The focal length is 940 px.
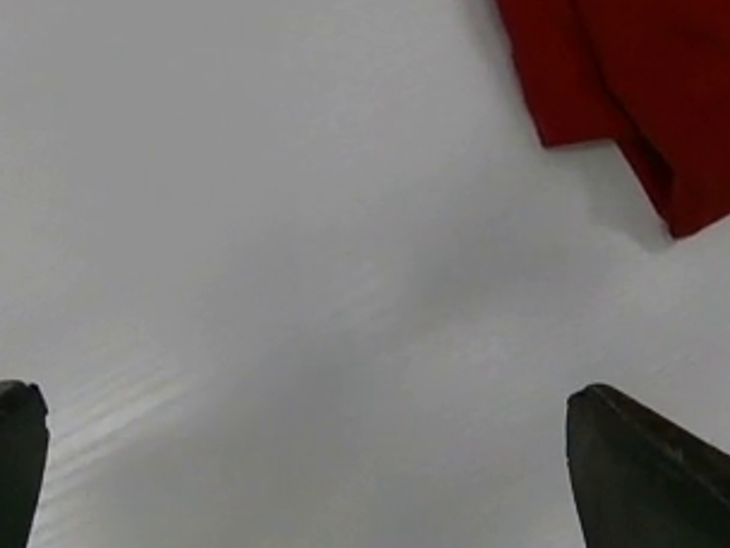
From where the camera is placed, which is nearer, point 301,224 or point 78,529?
point 78,529

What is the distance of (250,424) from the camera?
325mm

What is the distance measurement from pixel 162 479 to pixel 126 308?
0.06 metres

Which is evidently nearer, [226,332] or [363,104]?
[226,332]

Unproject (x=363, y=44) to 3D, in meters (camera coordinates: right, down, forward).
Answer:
(-0.001, -0.087, 0.360)

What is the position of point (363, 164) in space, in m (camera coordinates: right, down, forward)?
(-0.001, -0.040, 0.350)

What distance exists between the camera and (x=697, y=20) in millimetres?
348

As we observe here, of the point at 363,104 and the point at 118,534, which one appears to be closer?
the point at 118,534

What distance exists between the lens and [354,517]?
0.33 metres

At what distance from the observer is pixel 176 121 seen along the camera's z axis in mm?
340

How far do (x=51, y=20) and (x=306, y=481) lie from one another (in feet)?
0.62

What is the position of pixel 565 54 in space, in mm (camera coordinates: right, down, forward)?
(74, -81, 349)

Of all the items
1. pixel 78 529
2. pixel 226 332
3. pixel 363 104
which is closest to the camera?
pixel 78 529

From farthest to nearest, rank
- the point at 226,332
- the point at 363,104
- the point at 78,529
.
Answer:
the point at 363,104 > the point at 226,332 > the point at 78,529

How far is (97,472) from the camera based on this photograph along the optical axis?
0.31 metres

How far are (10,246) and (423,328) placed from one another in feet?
0.49

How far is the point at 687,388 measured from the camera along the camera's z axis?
0.36 meters

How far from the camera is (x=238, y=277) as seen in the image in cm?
33.4

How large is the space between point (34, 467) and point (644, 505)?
0.09m

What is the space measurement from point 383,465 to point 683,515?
0.23 metres

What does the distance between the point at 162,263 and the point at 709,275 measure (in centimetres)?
20.9

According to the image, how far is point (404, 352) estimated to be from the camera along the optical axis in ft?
1.11

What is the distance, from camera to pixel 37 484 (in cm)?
14.4
